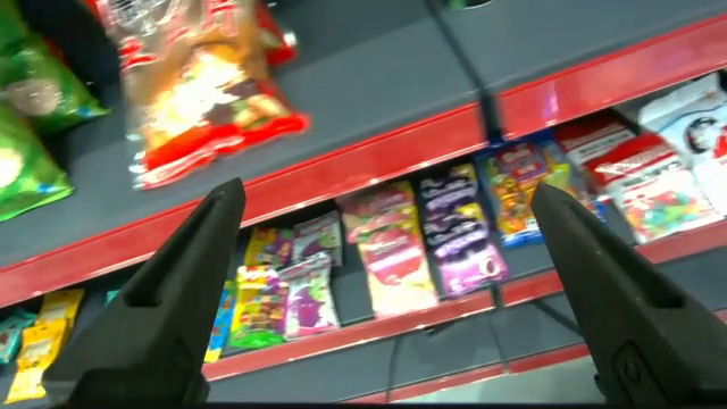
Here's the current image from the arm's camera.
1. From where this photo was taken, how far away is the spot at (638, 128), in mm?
659mm
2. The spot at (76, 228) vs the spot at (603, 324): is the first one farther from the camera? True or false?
True
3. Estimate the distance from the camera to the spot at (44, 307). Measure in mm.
874mm
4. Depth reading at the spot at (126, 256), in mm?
377mm
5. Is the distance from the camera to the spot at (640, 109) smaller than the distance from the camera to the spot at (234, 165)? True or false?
False
